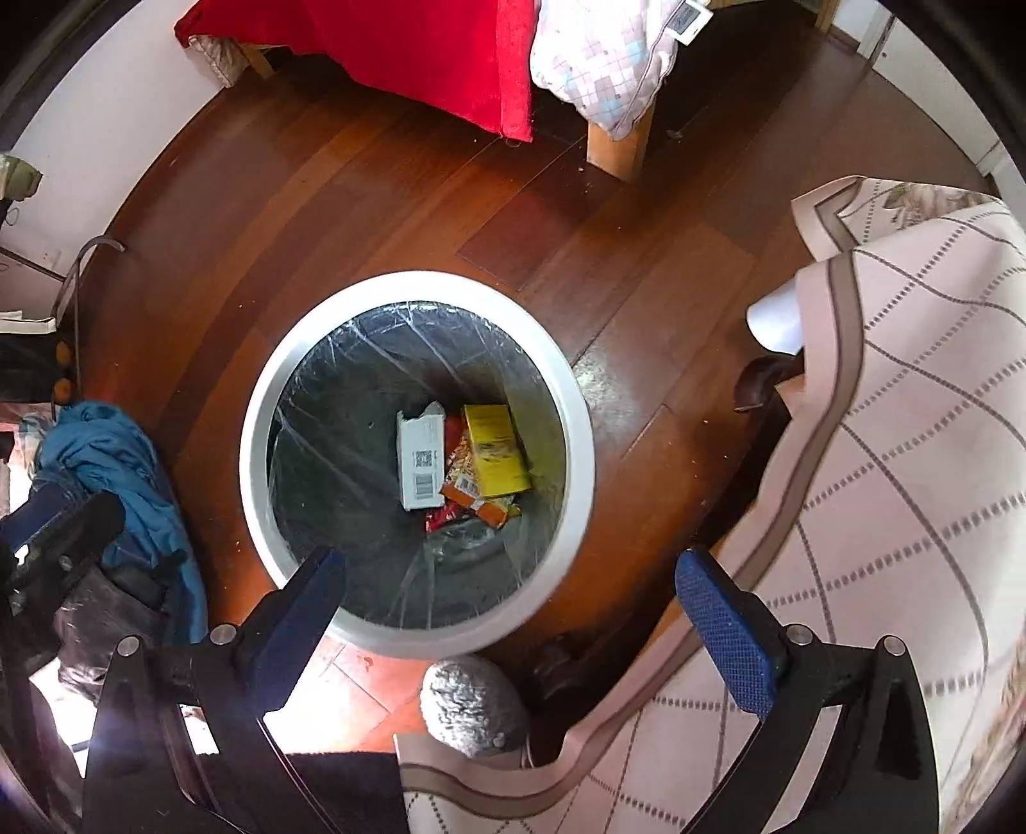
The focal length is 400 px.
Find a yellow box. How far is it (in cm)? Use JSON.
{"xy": [493, 450], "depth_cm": 41.4}
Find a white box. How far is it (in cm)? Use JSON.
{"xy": [419, 462], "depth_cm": 40.7}
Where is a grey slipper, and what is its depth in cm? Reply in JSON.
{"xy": [470, 705], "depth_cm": 39.7}
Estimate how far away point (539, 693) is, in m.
0.41
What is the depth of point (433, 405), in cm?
41.9
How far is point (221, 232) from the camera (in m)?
0.63
